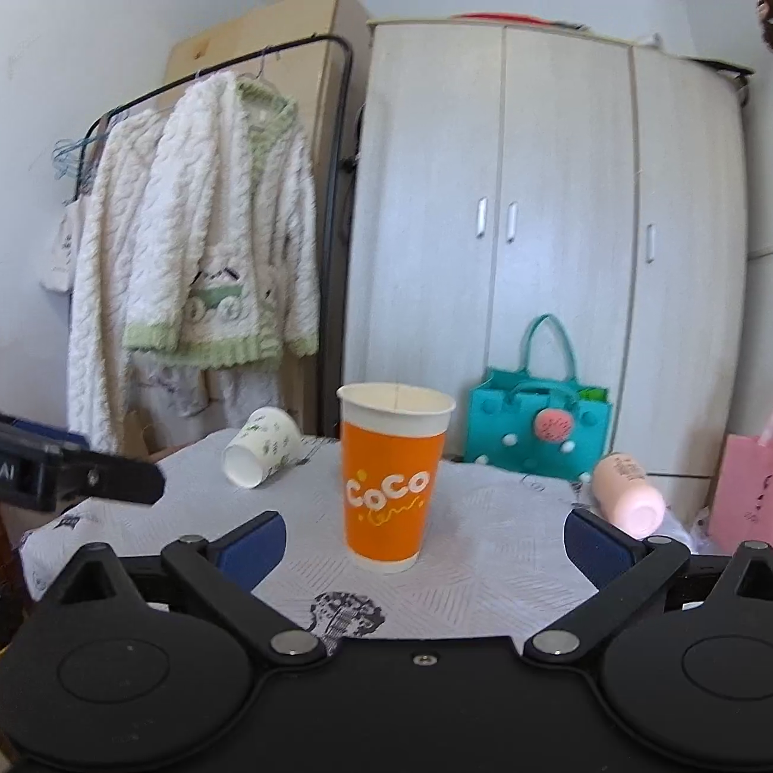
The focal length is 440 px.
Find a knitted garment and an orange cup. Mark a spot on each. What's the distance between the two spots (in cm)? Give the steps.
Knitted garment: pixel (195, 307), depth ≈ 75.9 cm
Orange cup: pixel (393, 425), depth ≈ 28.6 cm
Difference in the image plane ≈ 47.0 cm
Depth difference = 75.9 − 28.6 = 47.3 cm
Total distance = √(difference in the image plane² + depth difference²) = √(47.0² + 47.3²) = 66.7 cm
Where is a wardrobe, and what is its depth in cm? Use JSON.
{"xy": [535, 170], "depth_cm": 93.9}
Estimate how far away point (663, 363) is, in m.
1.010
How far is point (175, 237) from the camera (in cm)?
65.2
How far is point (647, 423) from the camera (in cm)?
105.2
